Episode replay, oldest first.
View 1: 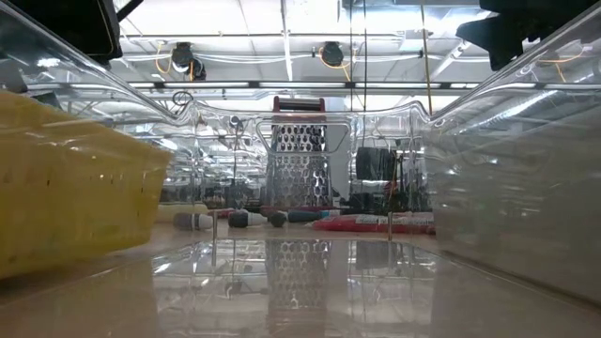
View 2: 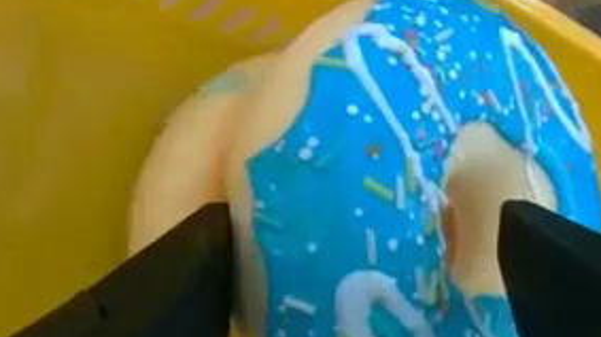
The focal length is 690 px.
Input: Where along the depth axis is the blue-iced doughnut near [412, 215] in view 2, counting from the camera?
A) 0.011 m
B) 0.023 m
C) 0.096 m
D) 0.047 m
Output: C)
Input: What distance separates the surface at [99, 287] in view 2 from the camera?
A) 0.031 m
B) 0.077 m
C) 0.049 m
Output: B)
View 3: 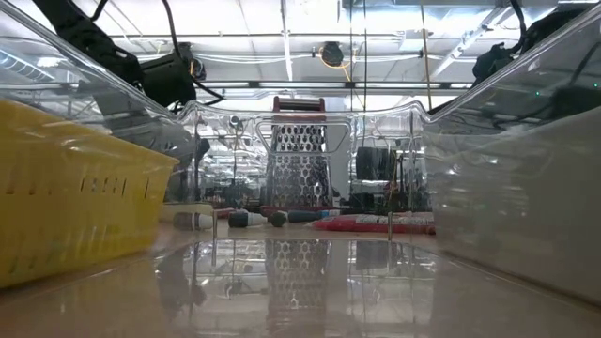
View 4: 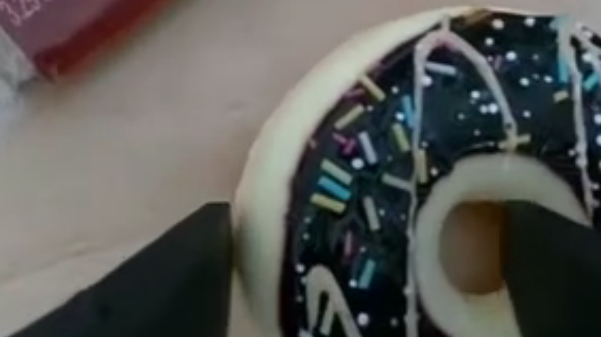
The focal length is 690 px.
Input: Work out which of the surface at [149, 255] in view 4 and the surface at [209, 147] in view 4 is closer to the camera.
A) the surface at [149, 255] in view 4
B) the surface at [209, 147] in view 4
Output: A)
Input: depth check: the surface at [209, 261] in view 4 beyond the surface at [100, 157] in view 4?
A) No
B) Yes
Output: A)
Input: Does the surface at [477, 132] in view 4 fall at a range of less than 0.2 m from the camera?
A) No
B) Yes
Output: B)
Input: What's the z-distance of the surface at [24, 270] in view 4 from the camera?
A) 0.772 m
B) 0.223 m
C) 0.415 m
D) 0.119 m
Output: D)
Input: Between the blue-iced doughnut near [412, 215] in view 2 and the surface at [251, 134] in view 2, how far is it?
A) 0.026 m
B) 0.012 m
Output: A)
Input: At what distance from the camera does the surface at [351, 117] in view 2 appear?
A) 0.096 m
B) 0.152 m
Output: A)
